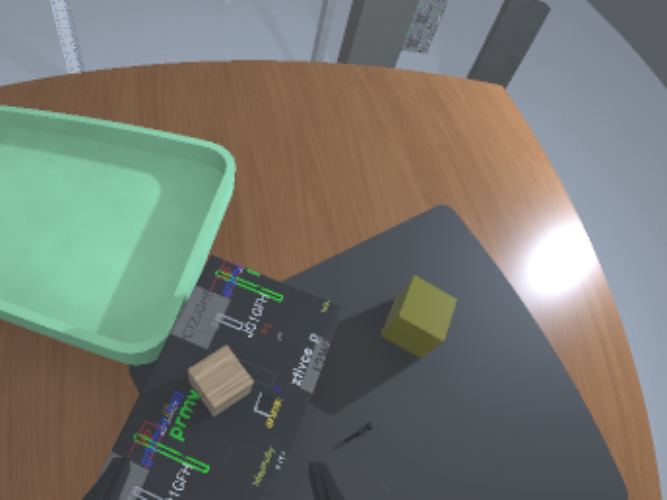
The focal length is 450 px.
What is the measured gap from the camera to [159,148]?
0.336m

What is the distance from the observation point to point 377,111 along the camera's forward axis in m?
0.437

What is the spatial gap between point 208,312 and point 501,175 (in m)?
0.339

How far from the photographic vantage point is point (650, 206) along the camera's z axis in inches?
88.92

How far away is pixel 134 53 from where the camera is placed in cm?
180.8

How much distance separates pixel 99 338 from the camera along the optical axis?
0.763 ft

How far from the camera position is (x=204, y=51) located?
74.78 inches

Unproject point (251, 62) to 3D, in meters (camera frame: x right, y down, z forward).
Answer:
(-0.076, -0.196, 0.437)

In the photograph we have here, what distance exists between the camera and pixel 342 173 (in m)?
0.379

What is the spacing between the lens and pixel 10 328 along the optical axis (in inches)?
9.42

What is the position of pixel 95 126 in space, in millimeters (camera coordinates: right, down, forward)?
(-186, -107, 322)

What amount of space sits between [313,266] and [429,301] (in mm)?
86
